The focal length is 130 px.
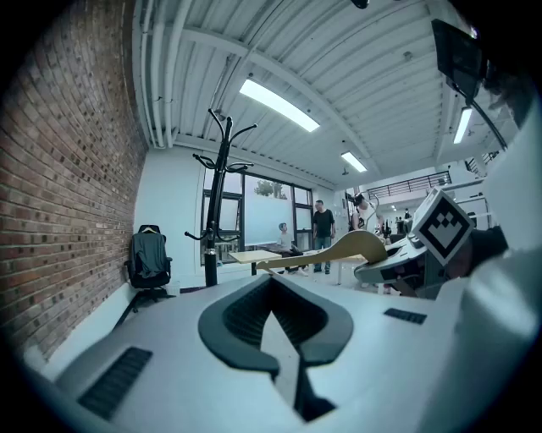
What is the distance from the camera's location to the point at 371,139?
215.6 centimetres

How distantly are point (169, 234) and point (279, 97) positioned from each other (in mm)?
2557

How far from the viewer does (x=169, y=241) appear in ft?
5.920

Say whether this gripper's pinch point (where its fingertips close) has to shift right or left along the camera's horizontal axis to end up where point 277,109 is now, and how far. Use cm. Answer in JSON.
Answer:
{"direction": "right", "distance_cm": 7.4}

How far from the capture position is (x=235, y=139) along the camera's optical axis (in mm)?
2392

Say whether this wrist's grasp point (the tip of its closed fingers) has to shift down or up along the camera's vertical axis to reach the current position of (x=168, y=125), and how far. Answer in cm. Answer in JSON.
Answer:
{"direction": "up", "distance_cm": 129.5}

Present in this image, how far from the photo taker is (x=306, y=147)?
8.906ft

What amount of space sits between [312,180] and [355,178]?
1675mm

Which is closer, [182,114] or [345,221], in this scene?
[182,114]

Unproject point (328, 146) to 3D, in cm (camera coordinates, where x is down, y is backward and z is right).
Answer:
(-160.8, -261.6, 133.4)

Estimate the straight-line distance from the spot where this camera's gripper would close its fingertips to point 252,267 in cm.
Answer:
188.9

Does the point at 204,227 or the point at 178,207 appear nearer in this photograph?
the point at 178,207

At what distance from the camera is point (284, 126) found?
2081 millimetres

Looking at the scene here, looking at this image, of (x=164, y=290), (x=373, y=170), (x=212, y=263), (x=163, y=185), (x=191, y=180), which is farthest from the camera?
(x=373, y=170)

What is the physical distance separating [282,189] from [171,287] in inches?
139.19

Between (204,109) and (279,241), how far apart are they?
10.586 ft

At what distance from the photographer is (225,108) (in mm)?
1586

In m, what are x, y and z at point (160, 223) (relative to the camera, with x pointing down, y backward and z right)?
(0.136, -1.738, -1.835)

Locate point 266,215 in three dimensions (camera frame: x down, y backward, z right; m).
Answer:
(-0.009, -3.343, -0.117)

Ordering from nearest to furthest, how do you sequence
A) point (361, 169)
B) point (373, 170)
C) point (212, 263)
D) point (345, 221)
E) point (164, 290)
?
1. point (212, 263)
2. point (164, 290)
3. point (361, 169)
4. point (373, 170)
5. point (345, 221)

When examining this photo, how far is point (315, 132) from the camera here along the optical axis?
7.204 feet

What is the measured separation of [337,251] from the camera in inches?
8.96

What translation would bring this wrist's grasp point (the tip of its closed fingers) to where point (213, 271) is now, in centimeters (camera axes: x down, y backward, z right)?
(18.5, -37.6, -24.8)

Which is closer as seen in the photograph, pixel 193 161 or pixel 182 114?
pixel 182 114

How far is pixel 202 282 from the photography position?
203.8 cm

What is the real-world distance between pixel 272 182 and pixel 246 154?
1.143m

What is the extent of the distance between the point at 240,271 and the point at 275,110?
9.413 ft
